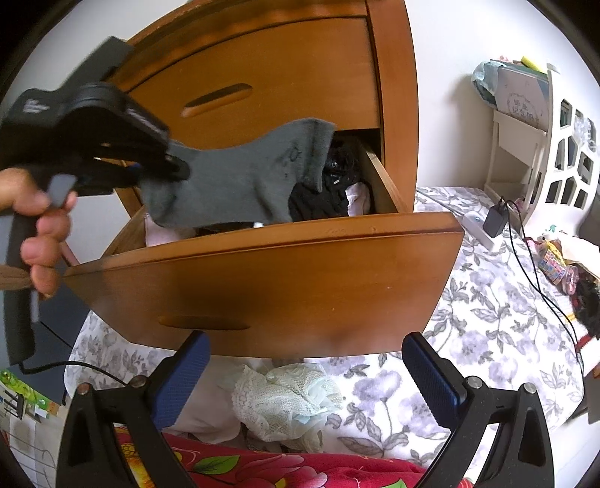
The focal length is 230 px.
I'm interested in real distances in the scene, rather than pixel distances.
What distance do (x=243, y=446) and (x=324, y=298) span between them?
0.271 meters

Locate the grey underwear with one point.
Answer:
[240, 176]

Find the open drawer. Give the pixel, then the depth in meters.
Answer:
(263, 240), 0.111 meters

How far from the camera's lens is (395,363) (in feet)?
0.985

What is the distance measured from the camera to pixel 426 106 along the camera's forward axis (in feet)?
1.522

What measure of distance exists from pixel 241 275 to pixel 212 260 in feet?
0.061

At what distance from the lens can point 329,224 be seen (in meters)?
0.108

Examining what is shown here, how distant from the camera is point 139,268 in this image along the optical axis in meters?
0.130

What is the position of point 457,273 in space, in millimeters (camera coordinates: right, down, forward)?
(304, 18, 382)

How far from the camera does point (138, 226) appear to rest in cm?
28.4

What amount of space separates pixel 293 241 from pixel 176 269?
0.076 metres

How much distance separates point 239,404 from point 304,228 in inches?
7.98

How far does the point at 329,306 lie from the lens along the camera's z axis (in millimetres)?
145

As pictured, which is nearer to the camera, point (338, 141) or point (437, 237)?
point (437, 237)

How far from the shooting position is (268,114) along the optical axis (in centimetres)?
22.8

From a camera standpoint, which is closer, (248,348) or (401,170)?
(248,348)

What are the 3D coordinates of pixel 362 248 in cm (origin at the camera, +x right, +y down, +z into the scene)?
(2.8, -0.8, 10.8)

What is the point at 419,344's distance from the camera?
9.2cm
